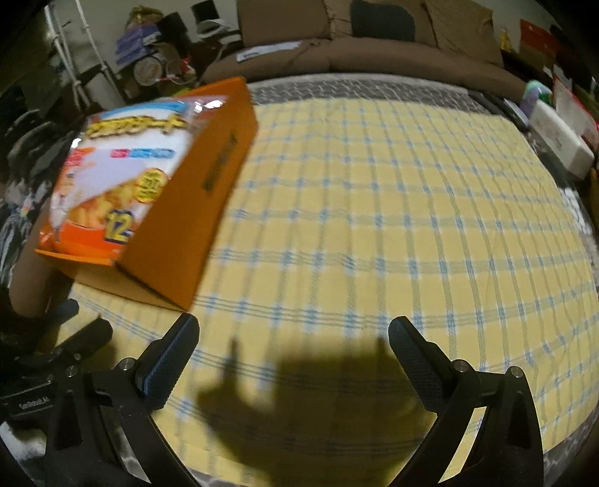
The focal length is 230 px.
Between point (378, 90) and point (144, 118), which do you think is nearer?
point (144, 118)

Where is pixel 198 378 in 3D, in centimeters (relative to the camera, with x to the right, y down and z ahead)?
(-7.5, 10.1, 14.8)

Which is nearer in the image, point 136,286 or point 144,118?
point 136,286

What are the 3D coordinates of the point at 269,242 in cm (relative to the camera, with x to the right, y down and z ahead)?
(-2.2, -0.6, 20.4)

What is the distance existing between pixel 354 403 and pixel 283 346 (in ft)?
0.21

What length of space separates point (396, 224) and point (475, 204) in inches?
4.15

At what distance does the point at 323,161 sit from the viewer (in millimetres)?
254

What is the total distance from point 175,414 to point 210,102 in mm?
305

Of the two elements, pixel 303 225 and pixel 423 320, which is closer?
pixel 423 320

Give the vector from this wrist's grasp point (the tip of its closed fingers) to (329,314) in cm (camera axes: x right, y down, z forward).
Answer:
(2.4, 1.1, 3.3)

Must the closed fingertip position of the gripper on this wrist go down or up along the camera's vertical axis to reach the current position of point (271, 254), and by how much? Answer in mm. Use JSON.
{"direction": "up", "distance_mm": 31}

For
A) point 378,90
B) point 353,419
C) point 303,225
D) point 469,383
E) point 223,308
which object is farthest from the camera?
point 378,90

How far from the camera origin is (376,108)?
0.32m

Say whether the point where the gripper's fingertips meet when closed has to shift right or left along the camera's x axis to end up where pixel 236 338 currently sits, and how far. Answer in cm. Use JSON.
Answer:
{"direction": "left", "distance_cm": 4.5}

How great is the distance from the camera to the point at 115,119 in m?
0.18

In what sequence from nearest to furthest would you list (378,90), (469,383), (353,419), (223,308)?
(469,383)
(353,419)
(223,308)
(378,90)

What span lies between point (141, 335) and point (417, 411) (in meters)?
0.24

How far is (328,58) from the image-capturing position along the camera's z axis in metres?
0.73

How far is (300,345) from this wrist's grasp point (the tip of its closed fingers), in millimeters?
40

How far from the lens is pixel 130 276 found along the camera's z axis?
119 millimetres

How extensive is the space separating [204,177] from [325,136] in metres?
0.18

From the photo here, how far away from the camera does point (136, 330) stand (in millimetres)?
179

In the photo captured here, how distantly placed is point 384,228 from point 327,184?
0.08 metres

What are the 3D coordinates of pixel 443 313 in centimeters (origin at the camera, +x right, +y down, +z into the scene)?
(11.5, 5.0, 14.6)

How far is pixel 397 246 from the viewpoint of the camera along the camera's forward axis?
183 mm

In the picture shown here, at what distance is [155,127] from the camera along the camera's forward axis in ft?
0.61

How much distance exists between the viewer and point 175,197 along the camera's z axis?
0.504ft
